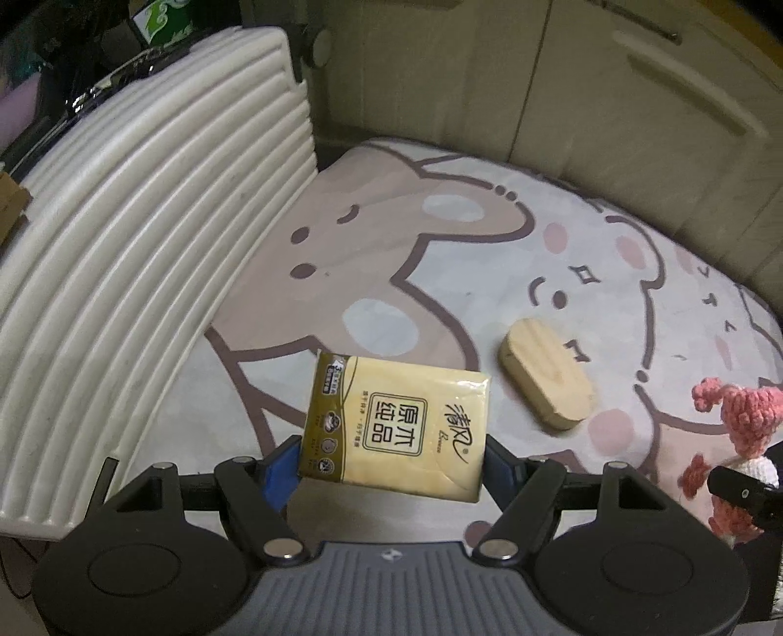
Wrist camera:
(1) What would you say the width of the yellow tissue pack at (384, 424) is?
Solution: Around 4.8 cm.
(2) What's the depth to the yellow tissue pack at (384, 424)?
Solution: Around 13.5 cm.
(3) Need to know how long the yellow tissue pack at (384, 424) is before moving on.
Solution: Around 6.8 cm.
